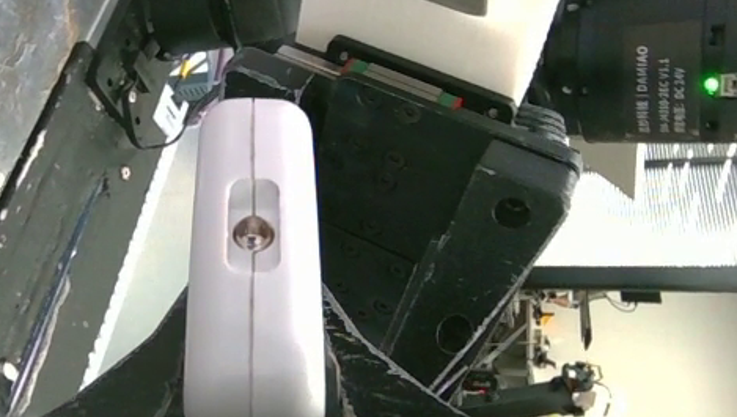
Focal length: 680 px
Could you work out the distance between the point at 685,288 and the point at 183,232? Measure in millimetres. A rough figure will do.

4287

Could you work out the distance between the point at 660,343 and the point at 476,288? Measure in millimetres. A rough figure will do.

4542

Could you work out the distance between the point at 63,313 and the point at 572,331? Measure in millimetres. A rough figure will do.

4330

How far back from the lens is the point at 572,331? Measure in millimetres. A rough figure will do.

4429

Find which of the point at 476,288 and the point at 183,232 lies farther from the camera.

point at 183,232

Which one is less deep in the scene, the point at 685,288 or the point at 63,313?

point at 63,313

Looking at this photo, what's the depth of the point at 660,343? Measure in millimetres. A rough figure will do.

4314

